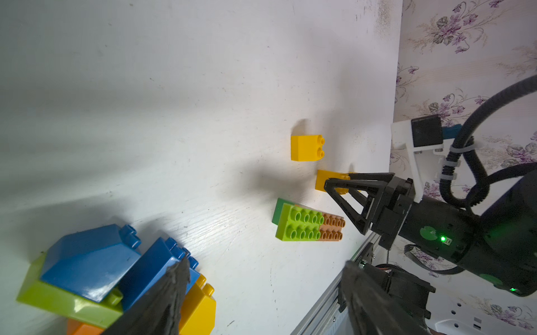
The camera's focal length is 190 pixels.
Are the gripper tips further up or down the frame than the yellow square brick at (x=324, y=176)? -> down
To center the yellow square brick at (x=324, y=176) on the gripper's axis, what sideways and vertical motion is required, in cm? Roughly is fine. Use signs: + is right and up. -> (9, -6)
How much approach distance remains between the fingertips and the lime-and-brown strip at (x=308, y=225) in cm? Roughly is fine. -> 9
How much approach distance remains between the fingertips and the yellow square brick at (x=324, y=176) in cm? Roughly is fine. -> 20
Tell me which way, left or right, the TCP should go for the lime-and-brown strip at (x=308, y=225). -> right
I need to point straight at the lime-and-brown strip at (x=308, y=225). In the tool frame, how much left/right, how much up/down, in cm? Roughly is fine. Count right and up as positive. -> (5, -5)
